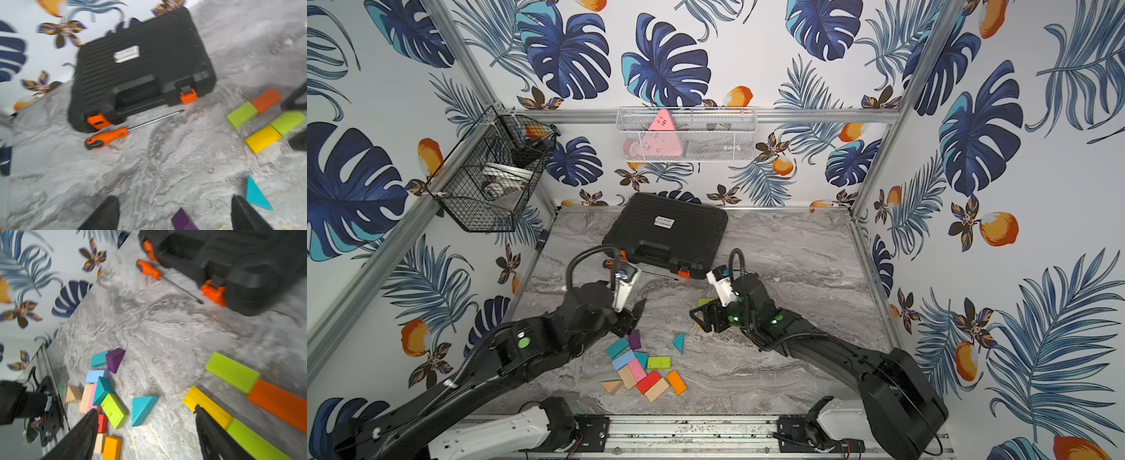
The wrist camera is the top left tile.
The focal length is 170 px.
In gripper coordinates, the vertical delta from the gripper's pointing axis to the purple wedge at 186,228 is 208 millimetres down.
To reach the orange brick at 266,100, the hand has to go right.
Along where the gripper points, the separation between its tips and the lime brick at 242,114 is 263 millimetres.
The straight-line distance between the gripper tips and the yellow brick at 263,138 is 296 millimetres.
